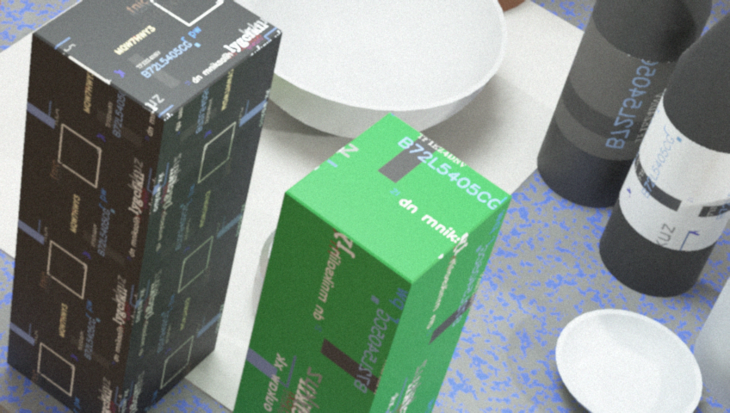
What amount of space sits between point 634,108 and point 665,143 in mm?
51

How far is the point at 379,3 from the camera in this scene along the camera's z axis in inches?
41.74

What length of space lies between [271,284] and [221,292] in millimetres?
107

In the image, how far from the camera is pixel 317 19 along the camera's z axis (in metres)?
1.053

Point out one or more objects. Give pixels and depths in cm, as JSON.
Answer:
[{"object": "bowl", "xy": [627, 365], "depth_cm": 92.0}]

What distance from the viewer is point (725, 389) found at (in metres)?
0.914

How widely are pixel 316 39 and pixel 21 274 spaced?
0.318m

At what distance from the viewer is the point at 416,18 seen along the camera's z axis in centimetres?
105.5

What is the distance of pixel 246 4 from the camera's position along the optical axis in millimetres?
1013

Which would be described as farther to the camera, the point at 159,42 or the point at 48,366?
the point at 48,366

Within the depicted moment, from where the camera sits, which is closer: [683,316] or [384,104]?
[683,316]

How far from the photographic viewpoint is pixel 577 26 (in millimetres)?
1121

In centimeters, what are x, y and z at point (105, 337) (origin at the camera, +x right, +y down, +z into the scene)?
(-11.8, 6.0, 77.9)

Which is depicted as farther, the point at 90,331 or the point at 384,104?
the point at 384,104

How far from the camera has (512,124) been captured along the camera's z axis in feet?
3.410

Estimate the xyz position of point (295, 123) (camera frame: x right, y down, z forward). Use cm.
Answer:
(-4.0, -4.9, 100.2)

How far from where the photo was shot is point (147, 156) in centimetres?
68.9

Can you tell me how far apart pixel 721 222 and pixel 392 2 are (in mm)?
257
